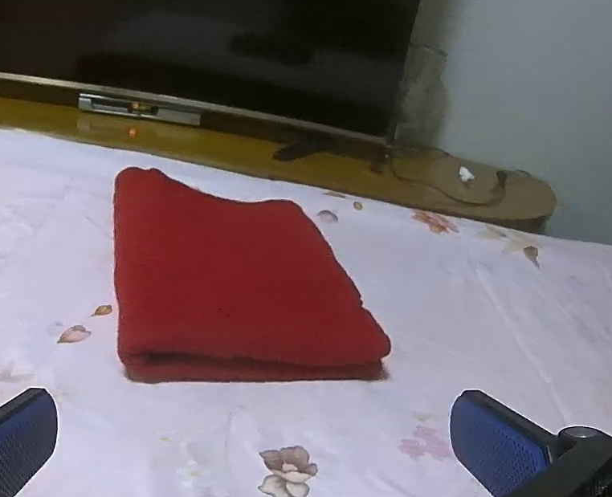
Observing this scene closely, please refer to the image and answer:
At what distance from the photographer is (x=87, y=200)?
642 millimetres

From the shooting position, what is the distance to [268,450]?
1.273 feet

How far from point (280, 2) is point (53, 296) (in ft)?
2.856

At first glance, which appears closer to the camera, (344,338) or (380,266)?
(344,338)

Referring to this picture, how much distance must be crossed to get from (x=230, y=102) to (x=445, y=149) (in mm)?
619

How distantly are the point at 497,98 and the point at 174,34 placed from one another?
0.841 m

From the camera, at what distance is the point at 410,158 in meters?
1.422

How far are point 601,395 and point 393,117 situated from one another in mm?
850

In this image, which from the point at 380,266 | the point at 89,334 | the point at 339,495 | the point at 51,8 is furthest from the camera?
the point at 51,8

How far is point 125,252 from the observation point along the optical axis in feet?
1.597

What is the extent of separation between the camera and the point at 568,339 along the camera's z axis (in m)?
0.631

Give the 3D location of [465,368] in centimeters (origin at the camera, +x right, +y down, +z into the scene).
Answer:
(14.7, 10.9, 53.5)

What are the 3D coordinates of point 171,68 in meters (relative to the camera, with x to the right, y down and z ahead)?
(-0.275, -0.374, 1.199)

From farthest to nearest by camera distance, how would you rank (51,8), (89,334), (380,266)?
1. (51,8)
2. (380,266)
3. (89,334)

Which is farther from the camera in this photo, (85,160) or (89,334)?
(85,160)

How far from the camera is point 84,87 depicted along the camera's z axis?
3.947 ft

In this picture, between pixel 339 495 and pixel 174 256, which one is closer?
pixel 339 495

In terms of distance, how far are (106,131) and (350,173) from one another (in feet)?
1.662

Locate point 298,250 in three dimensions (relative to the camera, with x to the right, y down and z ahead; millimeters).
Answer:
(-7, 2, 567)

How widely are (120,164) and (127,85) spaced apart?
53.1 cm

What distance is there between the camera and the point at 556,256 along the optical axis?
845 mm

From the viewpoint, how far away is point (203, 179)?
80.3cm

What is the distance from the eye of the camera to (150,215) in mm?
548
